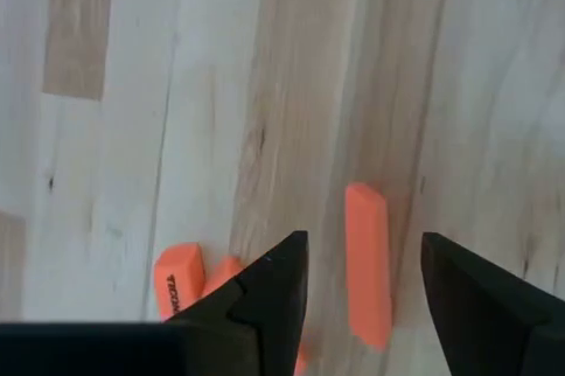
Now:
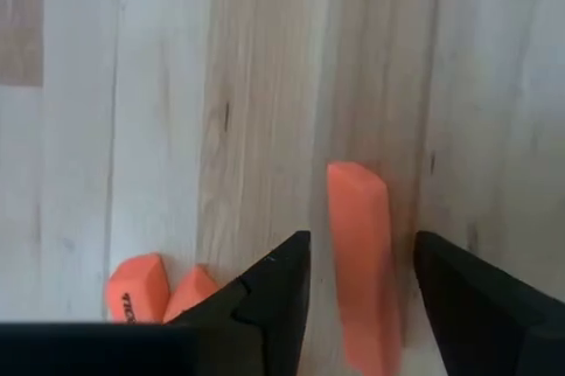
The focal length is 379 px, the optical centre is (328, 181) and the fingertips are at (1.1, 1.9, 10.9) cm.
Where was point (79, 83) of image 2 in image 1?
[136, 101]
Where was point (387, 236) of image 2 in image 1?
[386, 237]
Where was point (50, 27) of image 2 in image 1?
[113, 53]
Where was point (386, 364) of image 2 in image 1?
[380, 337]
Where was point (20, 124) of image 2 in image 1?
[79, 130]
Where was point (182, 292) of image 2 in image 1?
[217, 277]
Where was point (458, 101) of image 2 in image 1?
[444, 141]
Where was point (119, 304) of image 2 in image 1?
[164, 284]
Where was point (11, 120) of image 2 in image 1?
[70, 126]
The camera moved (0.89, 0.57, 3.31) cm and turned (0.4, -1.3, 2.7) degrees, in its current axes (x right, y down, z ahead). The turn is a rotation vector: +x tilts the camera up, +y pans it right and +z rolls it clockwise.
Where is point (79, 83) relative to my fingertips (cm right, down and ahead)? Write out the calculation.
Match in image 1: (136, 101)
Lens distortion: small
With the camera's turn undone = (136, 101) rotated by (-0.4, 1.3, -2.7) degrees = (144, 113)
Parallax in x = 144 − 79 = 65 px
Pixels from centre = 144 − 328 = -184 px
Depth = (focal length × move right − pixels from centre × move ahead) ÷ parallax = (379 × 0.89 − (-184) × 3.31) ÷ 65 = (337.31 − (-609.04)) ÷ 65 = 946.35 ÷ 65 = 14.6 cm
Right of the camera = (x − centre x) × depth ÷ focal length = (79 − 328) × 14.6 ÷ 379 = -9.6 cm
Down from the camera = (y − centre y) × depth ÷ focal length = (83 − 181) × 14.6 ÷ 379 = -3.8 cm
From the fingertips = (right, down, depth) − fingertips = (-9.6, -3.8, 14.6) − (1.1, 1.9, 10.9) = (-10.7, -5.7, 3.7) cm
Would the fingertips close on that exact spot? no
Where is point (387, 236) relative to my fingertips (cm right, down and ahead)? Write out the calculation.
Match in image 1: (386, 237)
Lens distortion: small
With the camera's turn undone = (386, 237) rotated by (-0.4, 1.3, -2.7) degrees = (398, 237)
Parallax in x = 398 − 387 = 11 px
Pixels from centre = 398 − 328 = 70 px
Depth = (focal length × move right − pixels from centre × move ahead) ÷ parallax = (379 × 0.89 − 70 × 3.31) ÷ 11 = (337.31 − 231.7) ÷ 11 = 105.61 ÷ 11 = 9.6 cm
Right of the camera = (x − centre x) × depth ÷ focal length = (387 − 328) × 9.6 ÷ 379 = 1.5 cm
Down from the camera = (y − centre y) × depth ÷ focal length = (236 − 181) × 9.6 ÷ 379 = 1.4 cm
From the fingertips = (right, down, depth) − fingertips = (1.5, 1.4, 9.6) − (1.1, 1.9, 10.9) = (0.4, -0.5, -1.3) cm
Would the fingertips close on that exact spot? yes
